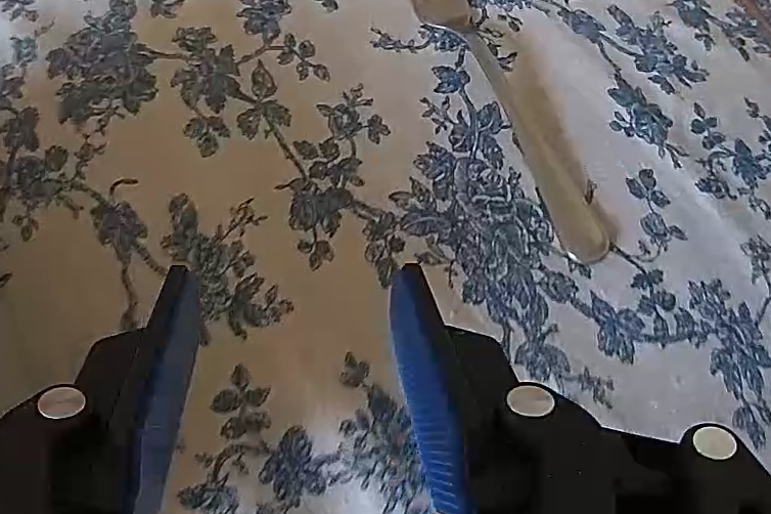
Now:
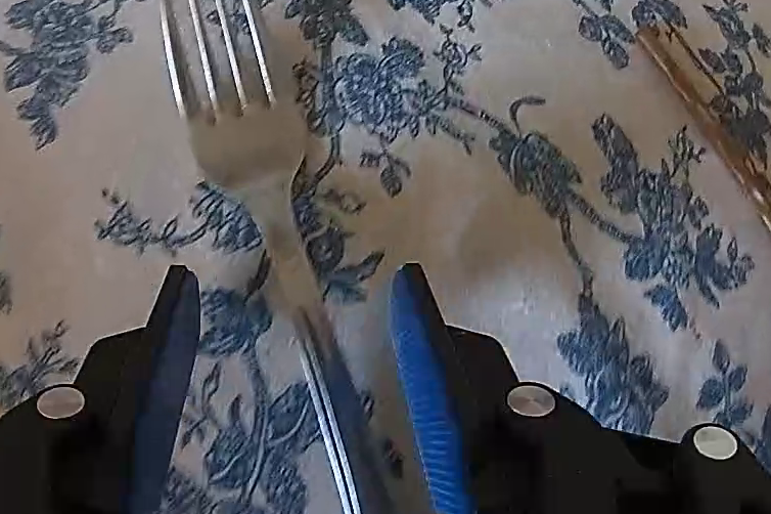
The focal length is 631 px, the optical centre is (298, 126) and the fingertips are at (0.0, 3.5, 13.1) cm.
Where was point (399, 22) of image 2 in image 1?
out of view
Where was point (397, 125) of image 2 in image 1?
[512, 4]
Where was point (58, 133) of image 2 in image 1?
[339, 6]
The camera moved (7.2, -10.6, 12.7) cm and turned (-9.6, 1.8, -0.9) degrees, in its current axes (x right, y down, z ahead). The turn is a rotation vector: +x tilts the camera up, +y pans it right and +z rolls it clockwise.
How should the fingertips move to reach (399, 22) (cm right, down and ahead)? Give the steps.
In image 1: out of view, so can't triangulate
Depth by eye ≈ 16.8 cm
Right of the camera = (x − centre x) × depth / focal length = (399 − 298) × 16.8 / 631 = 2.7 cm
Down from the camera = (y − centre y) × depth / focal length = (22 − 126) × 16.8 / 631 = -2.8 cm
From the fingertips = (right, down, depth) − fingertips = (2.7, -2.8, 16.8) − (0.0, 3.5, 13.1) = (2.7, -6.3, 3.7) cm
Between the fingers? no
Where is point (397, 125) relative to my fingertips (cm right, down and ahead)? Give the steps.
In image 1: (512, 4)
Lens distortion: small
With the camera's turn undone = (512, 4) rotated by (9.6, -1.8, 0.9) degrees = (502, -105)
Shift in y = -105 − 125 = -230 px
Pixels from centre = -105 − 126 = -231 px
Depth = (focal length × move down − pixels from centre × move ahead) / shift = (631 × (-10.6) − (-231) × 12.7) / (-230) = (-6688.6 − (-2933.7)) / (-230) = -3754.9 / (-230) = 16.3 cm
Right of the camera = (x − centre x) × depth / focal length = (397 − 298) × 16.3 / 631 = 2.6 cm
Down from the camera = (y − centre y) × depth / focal length = (125 − 126) × 16.3 / 631 = 0.0 cm
From the fingertips = (right, down, depth) − fingertips = (2.6, 0.0, 16.3) − (0.0, 3.5, 13.1) = (2.6, -3.5, 3.2) cm
Between the fingers? no
